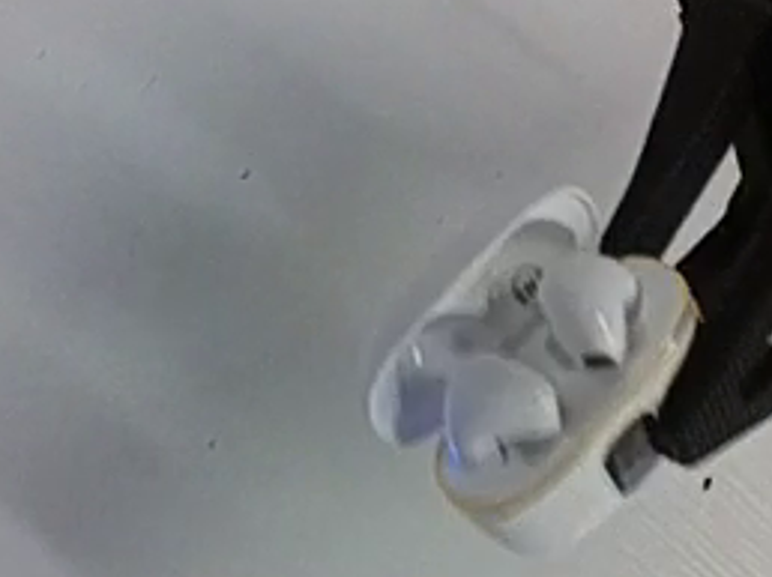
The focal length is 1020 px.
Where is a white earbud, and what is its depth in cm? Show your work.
Pixel: (587, 294)
Edge pixels: (576, 359), (595, 256)
Size in the image = √((595 − 576)² + (359 − 256)²) = 105 px
Real size ≈ 1.9 cm
Depth = focal length × real size / size in the image = 1020 × 1.9 / 105 = 18.5 cm
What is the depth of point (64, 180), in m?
0.394
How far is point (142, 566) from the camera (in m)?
0.341
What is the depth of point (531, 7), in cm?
47.6
